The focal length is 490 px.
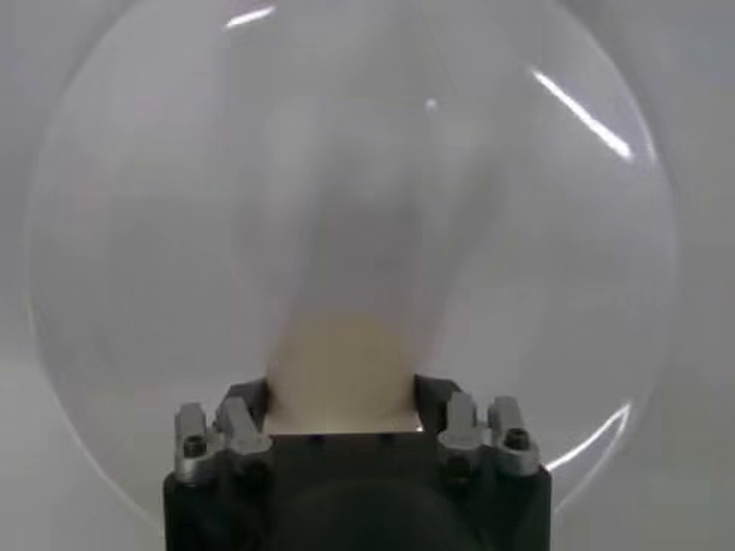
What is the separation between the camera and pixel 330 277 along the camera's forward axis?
0.260 metres

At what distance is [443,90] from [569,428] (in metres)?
0.188

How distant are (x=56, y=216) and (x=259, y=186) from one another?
100mm

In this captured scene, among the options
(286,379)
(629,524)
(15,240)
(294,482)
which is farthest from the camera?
(629,524)

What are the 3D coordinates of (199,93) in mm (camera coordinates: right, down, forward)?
(-86, -93, 247)

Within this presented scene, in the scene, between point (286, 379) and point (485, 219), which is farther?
point (485, 219)

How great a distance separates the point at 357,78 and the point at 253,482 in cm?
20.4

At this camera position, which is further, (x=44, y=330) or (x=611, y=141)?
(x=611, y=141)

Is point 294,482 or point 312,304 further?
point 312,304

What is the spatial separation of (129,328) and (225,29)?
0.158 metres

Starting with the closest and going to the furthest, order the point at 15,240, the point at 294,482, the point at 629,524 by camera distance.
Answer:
the point at 294,482 < the point at 15,240 < the point at 629,524

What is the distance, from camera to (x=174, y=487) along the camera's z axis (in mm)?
131

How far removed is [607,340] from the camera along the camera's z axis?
0.267 meters

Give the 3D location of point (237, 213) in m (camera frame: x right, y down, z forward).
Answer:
(-0.068, -0.032, 0.254)

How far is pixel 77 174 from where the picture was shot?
0.230m

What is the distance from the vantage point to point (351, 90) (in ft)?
0.850

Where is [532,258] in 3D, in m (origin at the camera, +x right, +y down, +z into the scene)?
(0.087, -0.009, 0.270)

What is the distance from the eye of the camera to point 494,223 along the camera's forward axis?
10.58 inches

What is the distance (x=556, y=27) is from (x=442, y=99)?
0.064 meters

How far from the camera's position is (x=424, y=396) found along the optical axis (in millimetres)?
213

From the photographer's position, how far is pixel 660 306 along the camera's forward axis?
0.265 m

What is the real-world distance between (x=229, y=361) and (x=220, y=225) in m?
0.071

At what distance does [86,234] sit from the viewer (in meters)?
0.236
